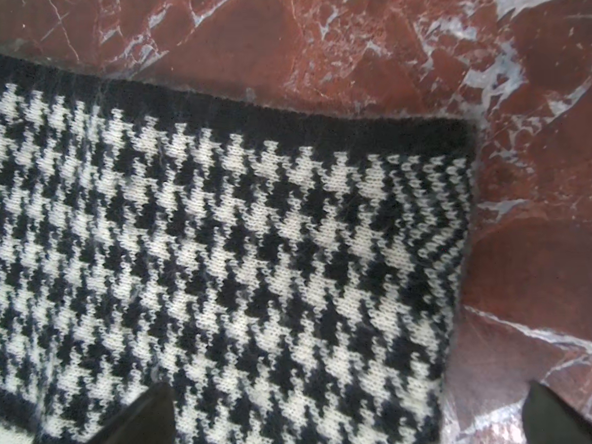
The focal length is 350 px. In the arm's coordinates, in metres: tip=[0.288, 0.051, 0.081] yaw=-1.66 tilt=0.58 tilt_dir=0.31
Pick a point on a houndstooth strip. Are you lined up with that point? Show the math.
Houndstooth strip: pixel (111, 236)
Spot straight below the gripper: (381, 331)
Offset right in the image ≈ -0.152 m
Offset up in the image ≈ 0.037 m
Image right, in the arm's axes = (cos(yaw), sin(yaw)) = (cos(-1.66), sin(-1.66)) = (-0.089, -0.996)
Image up, in the arm's axes = (-sin(yaw), cos(yaw)) = (0.996, -0.089)
Move = offset right × image right + offset up × image up = -0.152 × (-0.089, -0.996) + 0.037 × (0.996, -0.089) = (0.050, 0.148) m
New position = tip + move = (0.288, 0.051) + (0.050, 0.148) = (0.338, 0.199) m
Distance to move = √(0.050² + 0.148²) = 0.156 m
Lined up (within 0.02 m)? 0.156 ≥ 0.02, so no
